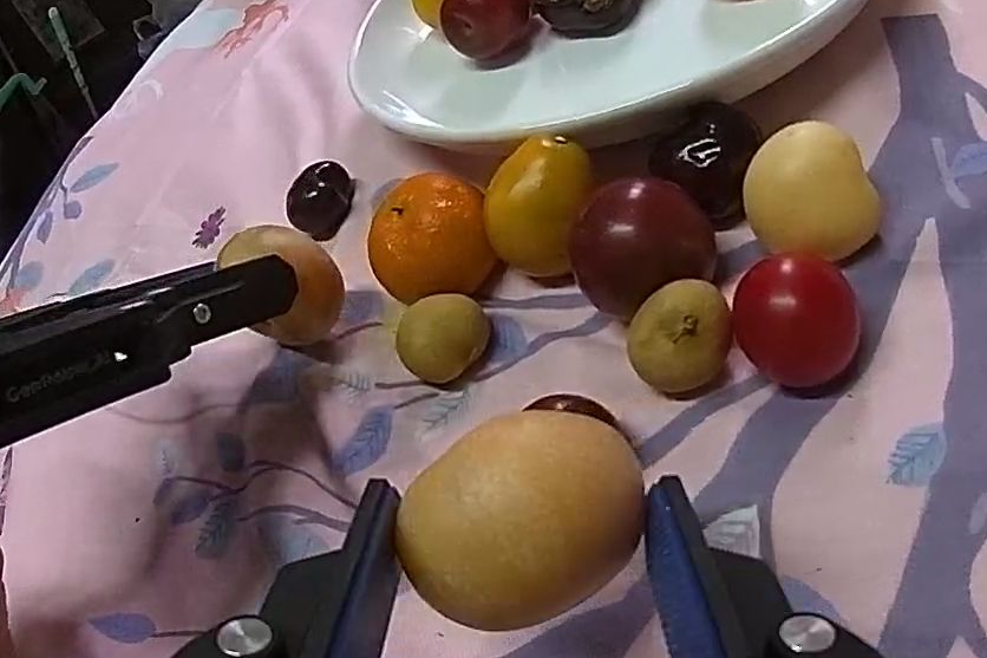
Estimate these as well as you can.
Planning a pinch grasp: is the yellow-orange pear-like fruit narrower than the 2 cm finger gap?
no
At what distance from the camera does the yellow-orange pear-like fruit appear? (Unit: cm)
10.3 cm
